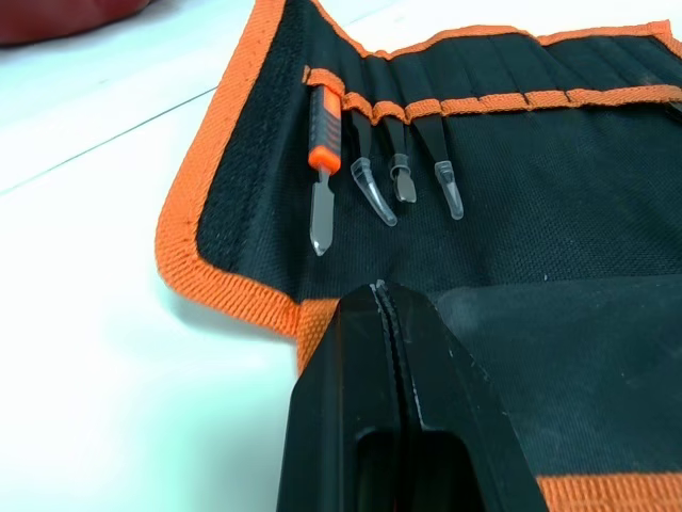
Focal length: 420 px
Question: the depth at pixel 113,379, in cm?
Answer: 9.7

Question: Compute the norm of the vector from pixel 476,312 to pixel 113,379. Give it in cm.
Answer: 8.6

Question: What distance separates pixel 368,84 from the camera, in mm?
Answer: 175

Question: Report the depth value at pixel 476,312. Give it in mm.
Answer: 97

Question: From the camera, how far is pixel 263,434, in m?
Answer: 0.084

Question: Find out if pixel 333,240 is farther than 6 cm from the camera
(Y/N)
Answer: Y.

